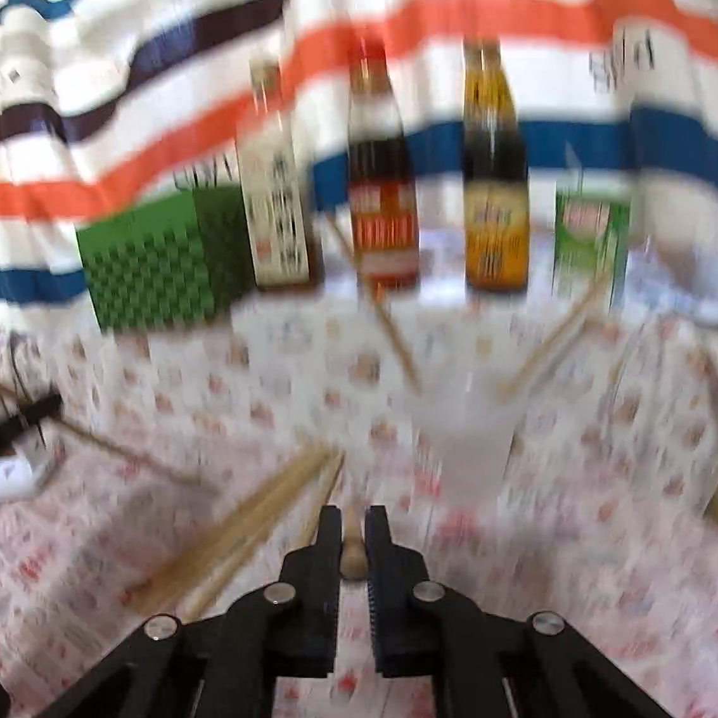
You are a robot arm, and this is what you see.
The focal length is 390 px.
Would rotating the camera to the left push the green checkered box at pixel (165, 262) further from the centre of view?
no
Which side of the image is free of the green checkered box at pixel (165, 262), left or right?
right
